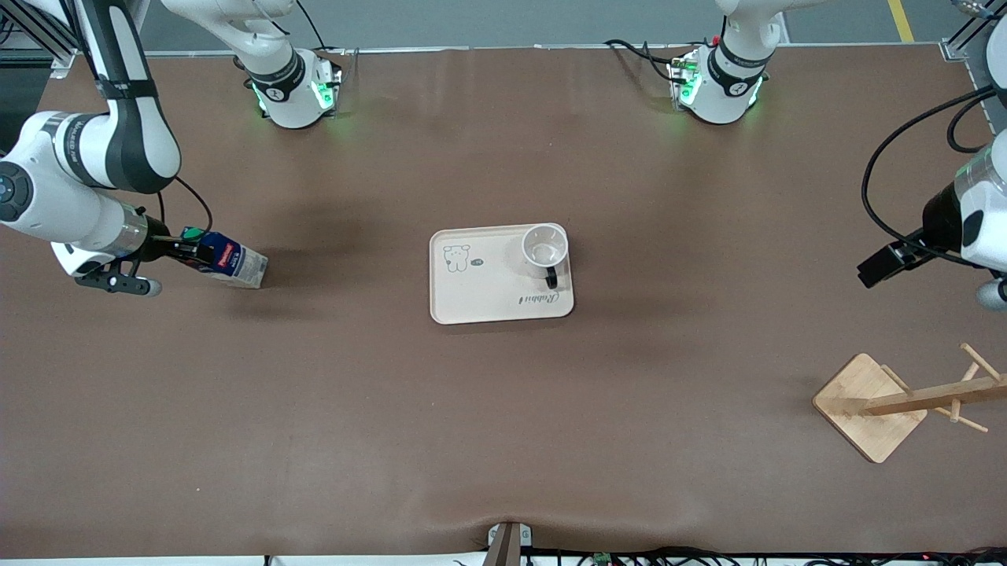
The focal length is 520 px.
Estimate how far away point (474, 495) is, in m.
0.976
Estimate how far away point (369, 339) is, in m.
1.097
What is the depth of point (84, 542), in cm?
96.4
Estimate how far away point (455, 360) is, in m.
1.074
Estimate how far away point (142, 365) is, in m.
1.085
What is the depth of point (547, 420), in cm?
102.7
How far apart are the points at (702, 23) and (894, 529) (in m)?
2.236
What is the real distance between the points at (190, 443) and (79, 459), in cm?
21.5
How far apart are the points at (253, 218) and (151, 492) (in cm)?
59.5
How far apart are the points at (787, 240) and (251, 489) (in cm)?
123.2
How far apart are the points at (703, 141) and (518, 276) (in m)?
0.565
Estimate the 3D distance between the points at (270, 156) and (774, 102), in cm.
124.5
